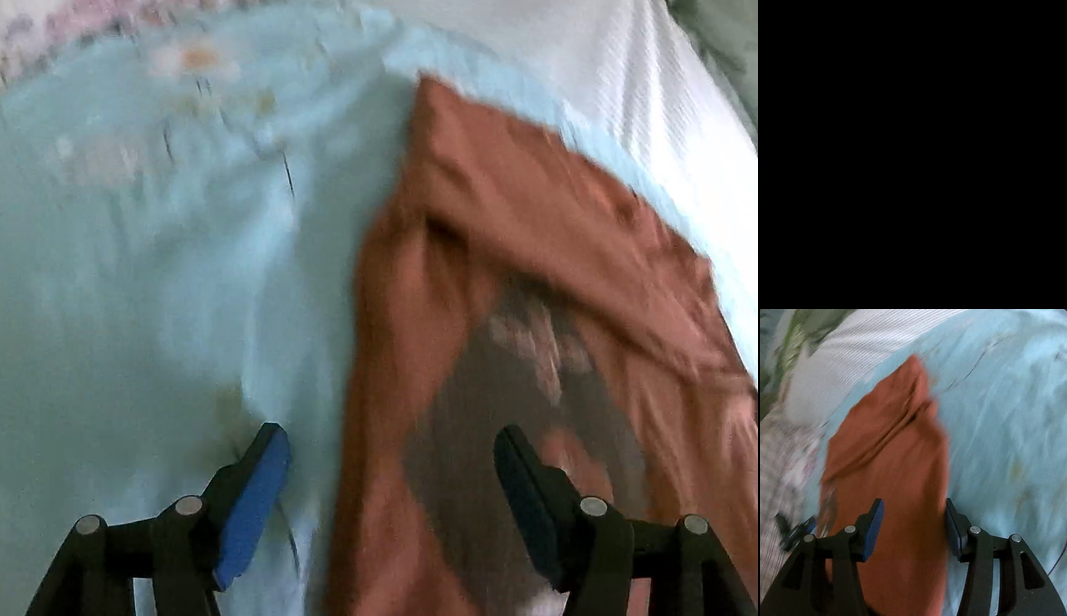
Please tell me the depth of the light blue floral bedspread at pixel (91, 288) as seen from the camera.
1. 12.1cm
2. 2.1cm
3. 3.8cm
4. 6.7cm
1. 12.1cm

Which is the more distant of the spot at pixel (279, 476) and the spot at pixel (428, 458)?
1. the spot at pixel (279, 476)
2. the spot at pixel (428, 458)
2. the spot at pixel (428, 458)

does the spot at pixel (200, 162) exceed 37cm in distance from the camera
1. Yes
2. No
2. No

how far is it the spot at pixel (279, 476) to the light blue floral bedspread at pixel (91, 288)
1. 2.3cm
2. 3.9cm
3. 10.6cm
4. 6.4cm
3. 10.6cm

What is the distance between the camera and the spot at pixel (190, 257)?
1. 39.6cm
2. 14.7cm
3. 24.2cm
2. 14.7cm

